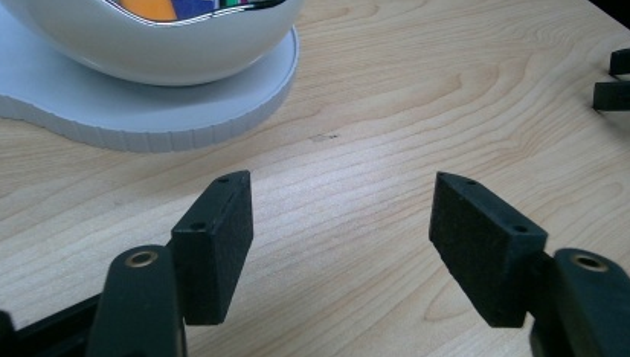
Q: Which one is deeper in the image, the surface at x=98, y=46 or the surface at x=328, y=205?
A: the surface at x=328, y=205
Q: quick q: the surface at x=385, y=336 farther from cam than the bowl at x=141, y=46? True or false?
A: true
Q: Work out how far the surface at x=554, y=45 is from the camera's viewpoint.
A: ~34cm
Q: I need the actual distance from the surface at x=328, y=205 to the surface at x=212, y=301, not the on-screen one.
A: ~11cm
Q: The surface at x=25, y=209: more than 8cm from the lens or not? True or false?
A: true
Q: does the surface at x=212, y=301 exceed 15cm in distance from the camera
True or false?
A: false
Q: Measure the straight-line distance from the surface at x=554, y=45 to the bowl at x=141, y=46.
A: ~39cm
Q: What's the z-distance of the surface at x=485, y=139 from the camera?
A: ~23cm
